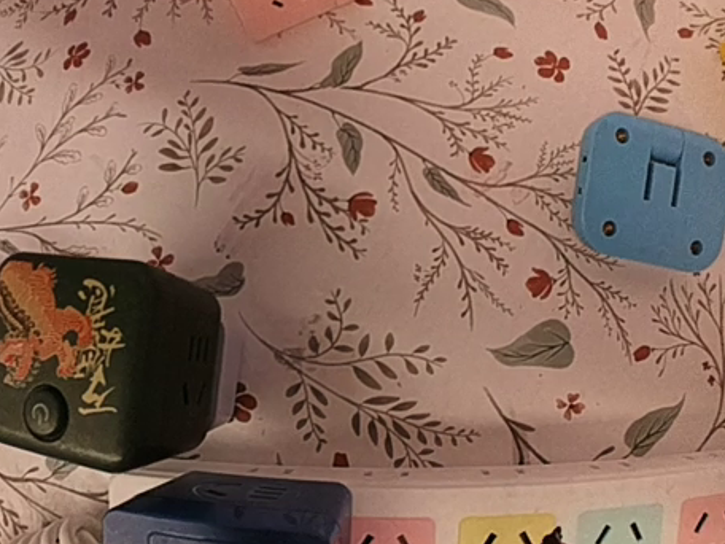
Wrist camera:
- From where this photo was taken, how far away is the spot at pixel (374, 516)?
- I'd estimate 16.7 centimeters.
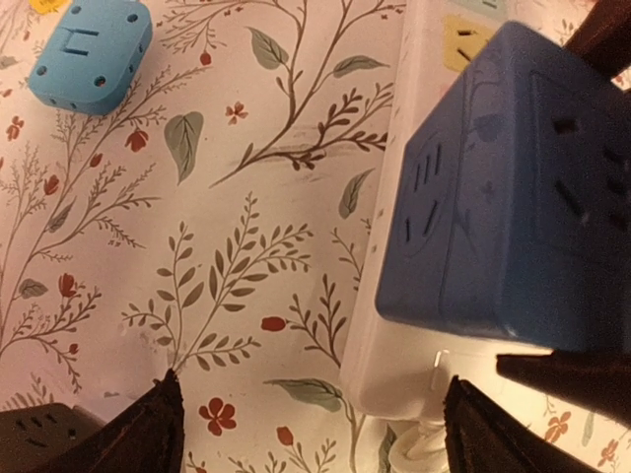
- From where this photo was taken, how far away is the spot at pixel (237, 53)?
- I'd estimate 14.7 centimeters.
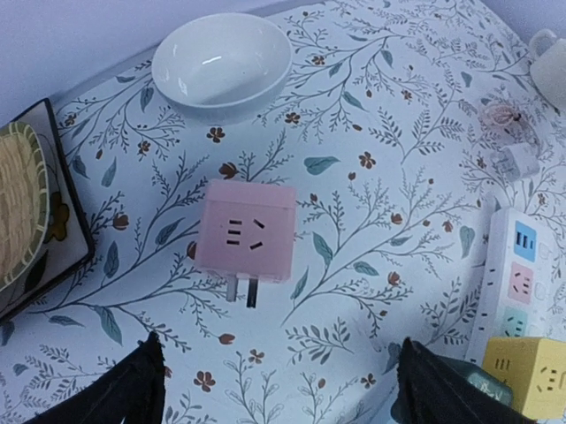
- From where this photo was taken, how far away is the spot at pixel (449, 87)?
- I'd estimate 31.5 centimeters.
